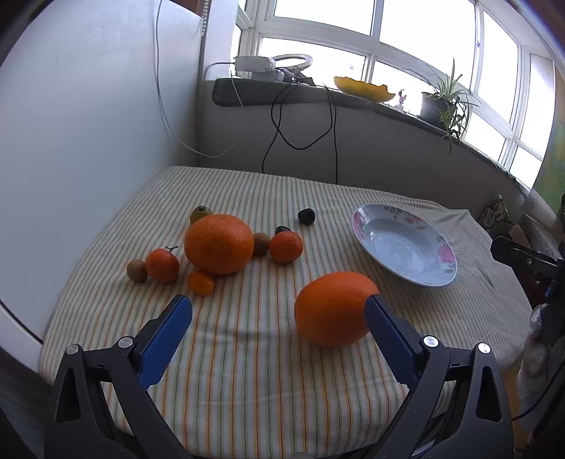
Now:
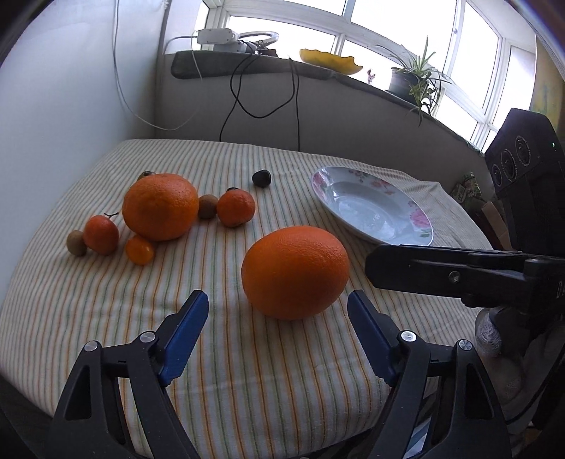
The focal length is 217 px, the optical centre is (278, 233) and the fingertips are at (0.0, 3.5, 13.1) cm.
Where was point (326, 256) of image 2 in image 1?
[362, 297]
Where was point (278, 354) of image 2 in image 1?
[319, 374]
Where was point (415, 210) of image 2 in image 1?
[443, 245]
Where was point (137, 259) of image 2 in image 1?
[198, 290]
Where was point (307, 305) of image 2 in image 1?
[344, 336]
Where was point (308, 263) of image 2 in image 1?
[348, 303]
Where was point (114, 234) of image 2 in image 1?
[176, 266]
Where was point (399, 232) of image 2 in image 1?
[427, 267]
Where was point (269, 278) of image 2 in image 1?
[316, 314]
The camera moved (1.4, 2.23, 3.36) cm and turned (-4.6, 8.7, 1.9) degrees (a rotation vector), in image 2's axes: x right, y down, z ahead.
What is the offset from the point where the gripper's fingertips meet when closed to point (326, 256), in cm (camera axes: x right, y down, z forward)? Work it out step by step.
Same point in image 1: (362, 297)
Lens distortion: too large to triangulate
Depth by eye ≈ 12.5 cm
Right of the camera = (x - centre x) · depth / focal length = (326 - 278) · 12.5 / 217 = 2.8 cm
Down from the camera = (y - centre y) · depth / focal length = (256 - 233) · 12.5 / 217 = 1.3 cm
From the fingertips = (right, down, depth) - fingertips = (2.8, 1.3, 12.5) - (0.0, 3.5, 13.1) = (2.8, -2.2, -0.6) cm
If I closed now, would that point be between the fingertips? no
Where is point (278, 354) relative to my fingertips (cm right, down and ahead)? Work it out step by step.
Same point in image 1: (319, 374)
Lens distortion: too large to triangulate
Depth by eye ≈ 13.3 cm
Right of the camera ≈ 0.0 cm
Down from the camera ≈ 8.3 cm
From the fingertips = (right, down, depth) - fingertips = (0.0, 8.3, 13.3) - (0.0, 3.5, 13.1) = (0.0, 4.8, 0.2) cm
If I closed now, would that point be between the fingertips? no
